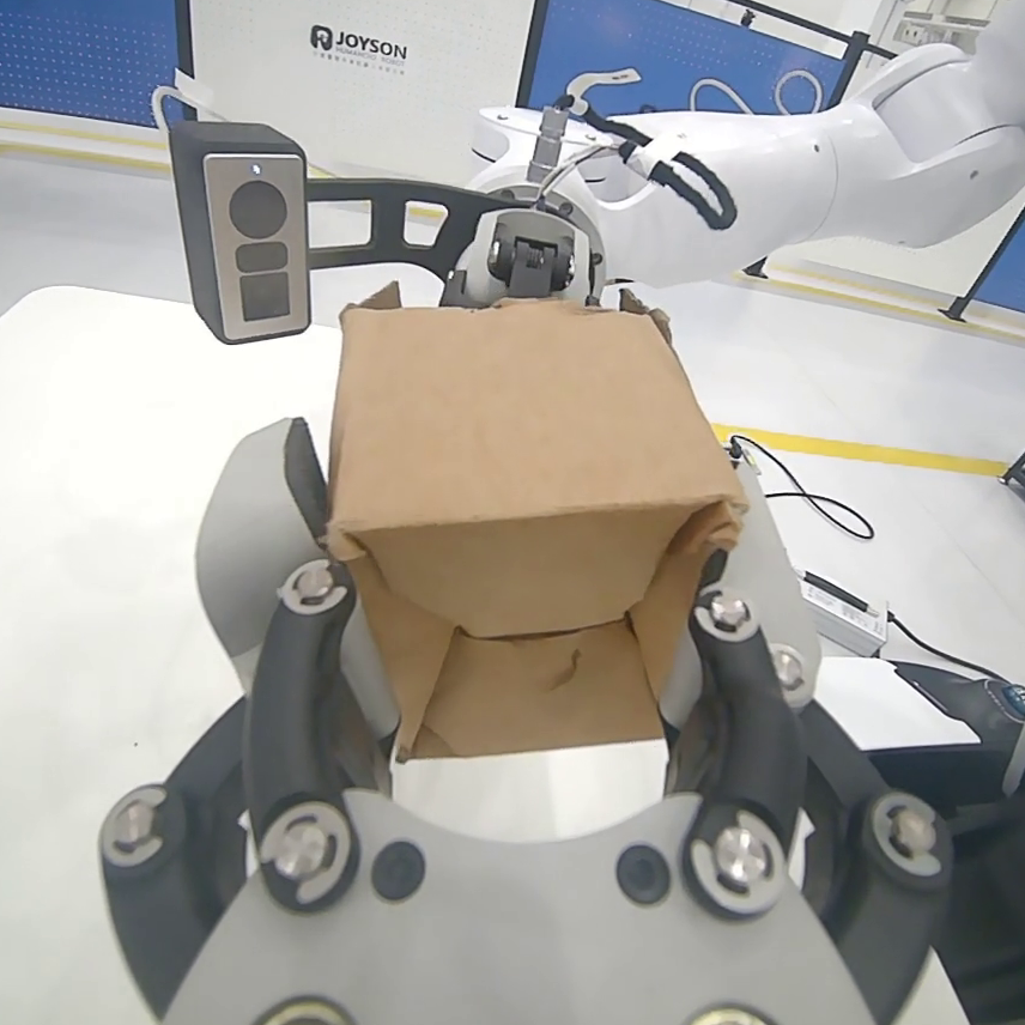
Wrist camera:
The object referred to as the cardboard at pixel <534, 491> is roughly 10.2 centimetres long.
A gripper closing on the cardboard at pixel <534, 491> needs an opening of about 6.8 centimetres.
